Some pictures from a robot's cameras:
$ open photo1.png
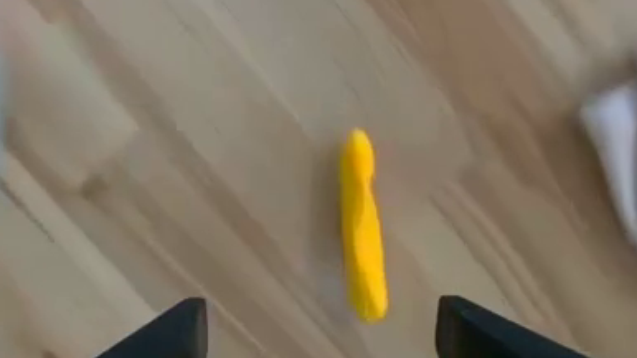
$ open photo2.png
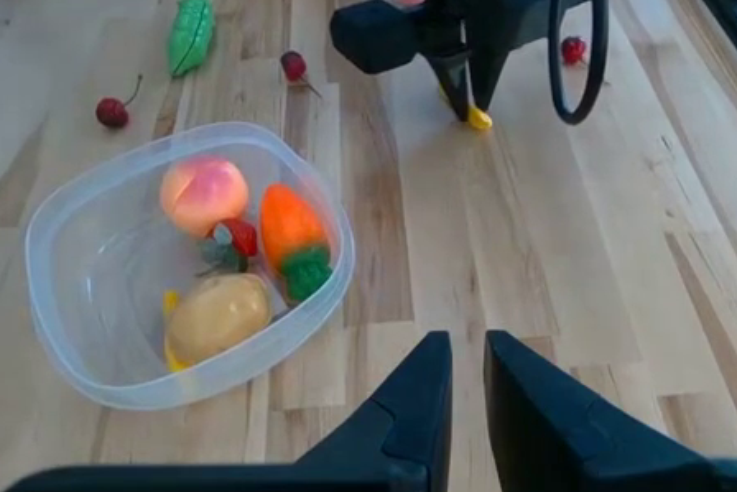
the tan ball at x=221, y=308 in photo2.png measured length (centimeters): 6.1
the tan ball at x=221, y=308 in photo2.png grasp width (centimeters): 4.1
